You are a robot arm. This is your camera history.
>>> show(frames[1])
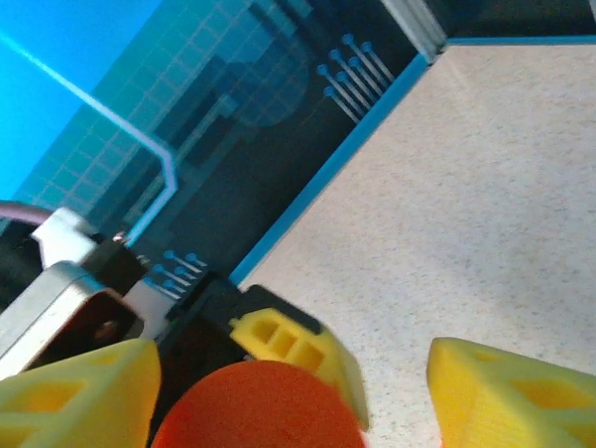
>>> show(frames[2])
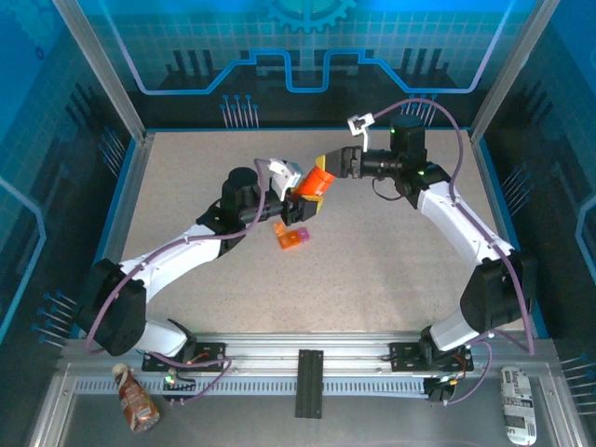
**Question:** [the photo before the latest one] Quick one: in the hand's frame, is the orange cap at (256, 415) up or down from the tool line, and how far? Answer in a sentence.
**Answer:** It's 0.7 cm down.

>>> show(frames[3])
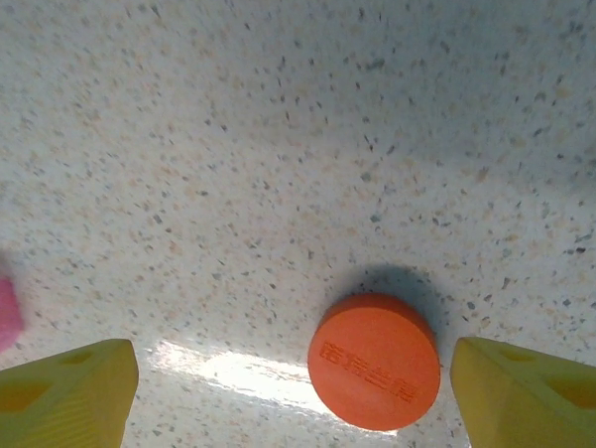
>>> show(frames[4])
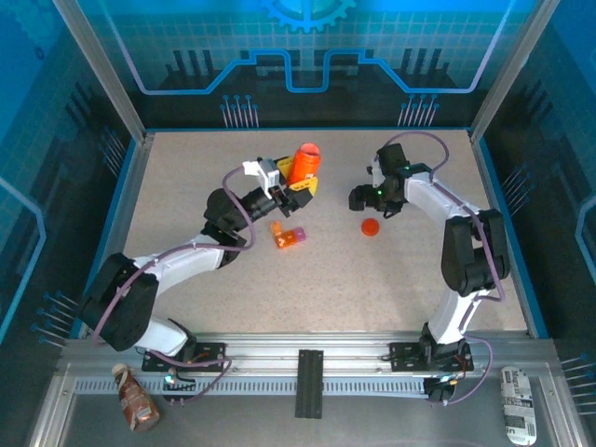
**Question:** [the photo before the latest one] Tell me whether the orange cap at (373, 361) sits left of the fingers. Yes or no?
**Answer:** no

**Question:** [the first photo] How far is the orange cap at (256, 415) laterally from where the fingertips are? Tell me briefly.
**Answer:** About 0.8 cm left.

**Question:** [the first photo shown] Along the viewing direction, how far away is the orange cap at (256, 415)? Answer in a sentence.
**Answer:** Its depth is about 8.8 cm.

